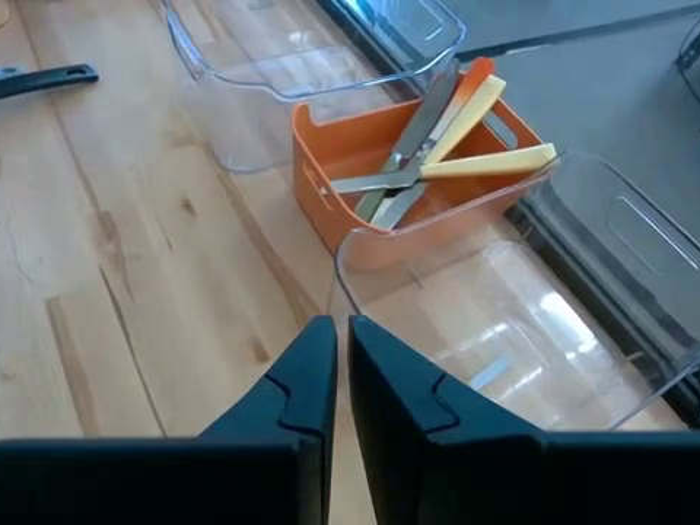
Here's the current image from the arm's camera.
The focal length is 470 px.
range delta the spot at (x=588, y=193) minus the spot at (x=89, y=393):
3.9in.
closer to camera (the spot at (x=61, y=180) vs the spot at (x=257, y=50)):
The spot at (x=61, y=180).
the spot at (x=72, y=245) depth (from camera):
13.9in.
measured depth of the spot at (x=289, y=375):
2.9in.
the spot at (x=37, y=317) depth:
12.5in.
